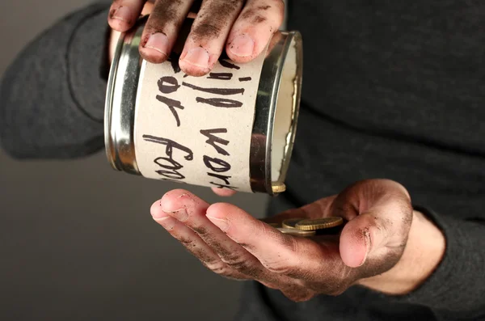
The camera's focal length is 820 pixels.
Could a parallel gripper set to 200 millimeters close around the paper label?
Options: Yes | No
Yes
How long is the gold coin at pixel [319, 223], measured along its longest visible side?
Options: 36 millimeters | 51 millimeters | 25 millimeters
25 millimeters
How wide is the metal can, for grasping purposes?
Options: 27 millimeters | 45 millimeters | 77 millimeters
77 millimeters
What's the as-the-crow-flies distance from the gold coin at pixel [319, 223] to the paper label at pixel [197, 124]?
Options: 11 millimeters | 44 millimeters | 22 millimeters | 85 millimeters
85 millimeters
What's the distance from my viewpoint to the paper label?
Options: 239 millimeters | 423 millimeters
423 millimeters
